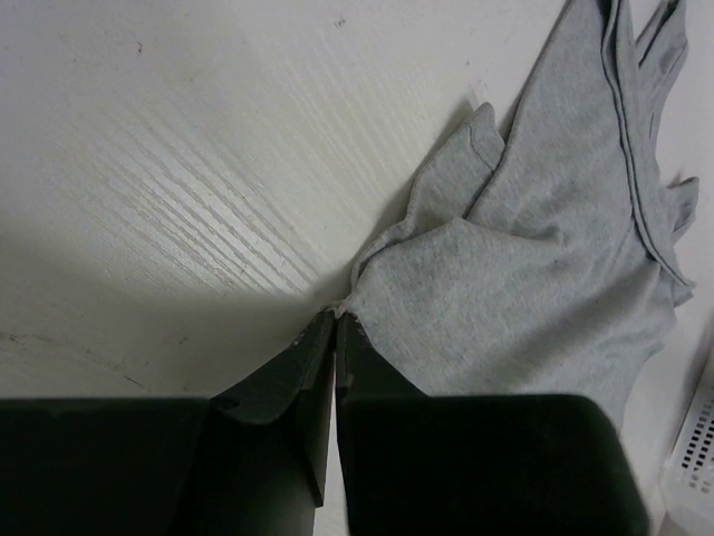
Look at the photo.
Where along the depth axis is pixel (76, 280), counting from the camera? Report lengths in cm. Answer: 10.0 cm
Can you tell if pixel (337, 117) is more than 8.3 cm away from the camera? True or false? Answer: True
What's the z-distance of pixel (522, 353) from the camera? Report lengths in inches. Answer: 8.8 in
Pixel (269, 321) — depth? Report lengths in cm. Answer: 13.7 cm
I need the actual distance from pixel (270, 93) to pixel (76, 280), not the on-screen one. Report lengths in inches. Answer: 2.8 in
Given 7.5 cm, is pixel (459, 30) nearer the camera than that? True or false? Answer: False
